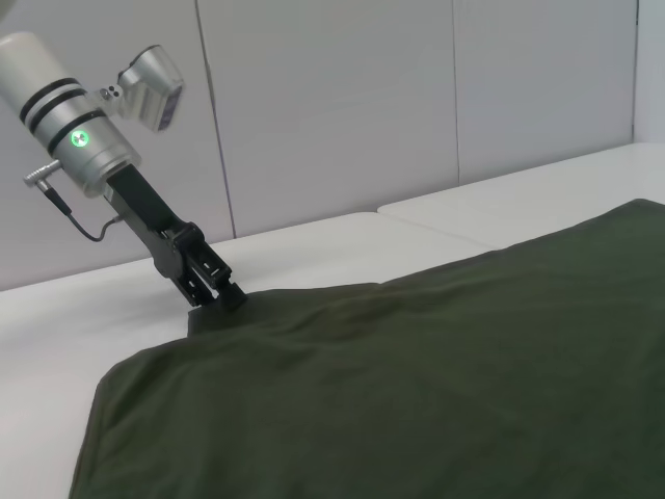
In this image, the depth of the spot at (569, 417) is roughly 35.7 centimeters.
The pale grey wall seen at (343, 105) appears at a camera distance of 88.0 centimeters.
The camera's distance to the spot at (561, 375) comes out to 40.0 centimeters.
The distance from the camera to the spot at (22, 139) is 70.7 centimeters.
